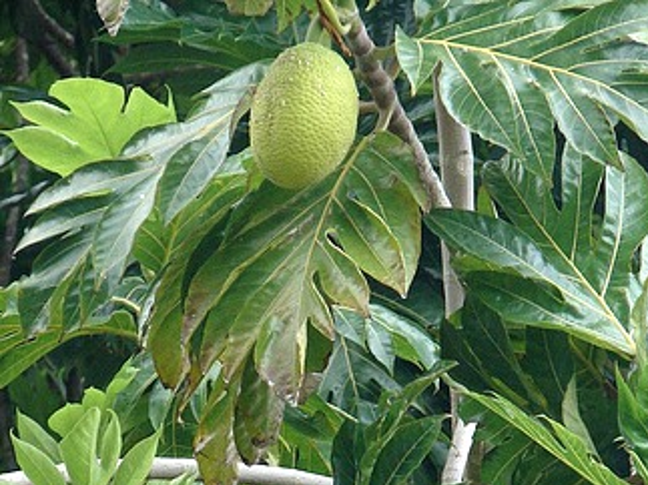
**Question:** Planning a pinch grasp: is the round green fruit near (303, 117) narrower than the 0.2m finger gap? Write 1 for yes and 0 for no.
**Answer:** 1

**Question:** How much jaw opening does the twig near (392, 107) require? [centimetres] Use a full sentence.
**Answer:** Side to side, the width of the twig near (392, 107) is about 2.7cm.

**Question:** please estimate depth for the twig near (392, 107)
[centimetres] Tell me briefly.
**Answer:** The depth of the twig near (392, 107) is 341.1cm.

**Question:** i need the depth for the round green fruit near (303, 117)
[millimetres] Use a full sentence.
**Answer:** From the viewpoint of this photo, the round green fruit near (303, 117) is 3193mm away.

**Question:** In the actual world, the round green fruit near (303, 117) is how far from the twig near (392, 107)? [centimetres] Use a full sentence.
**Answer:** Measured point to point, the round green fruit near (303, 117) and the twig near (392, 107) are 24.9cm apart.

